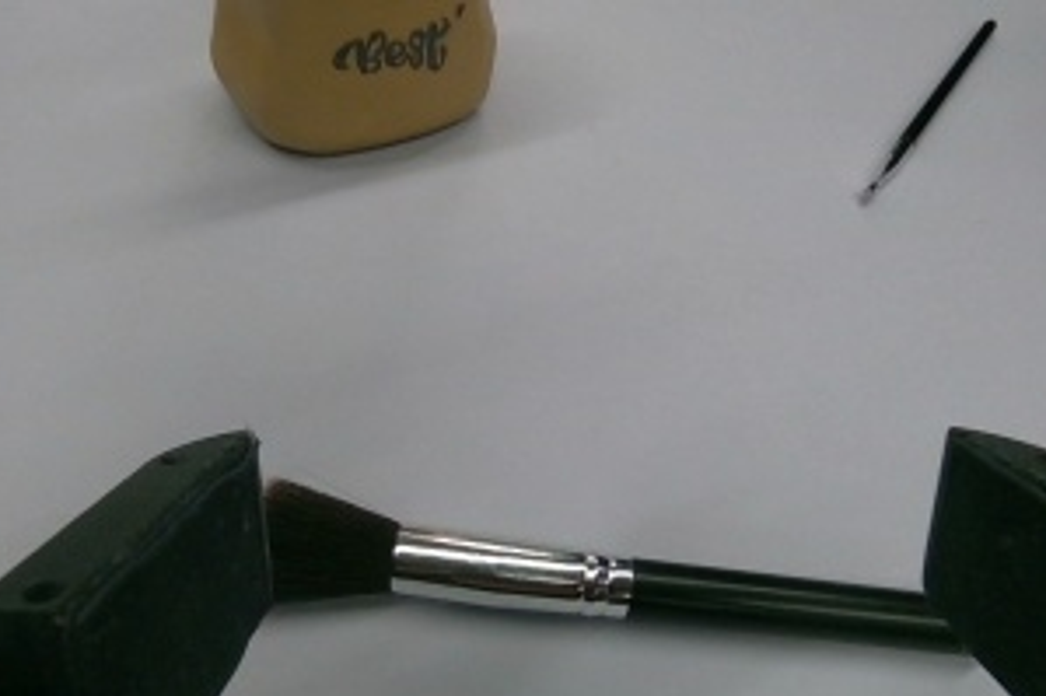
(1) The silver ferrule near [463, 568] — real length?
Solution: 47 mm
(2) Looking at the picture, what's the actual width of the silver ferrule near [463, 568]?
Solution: 11 mm
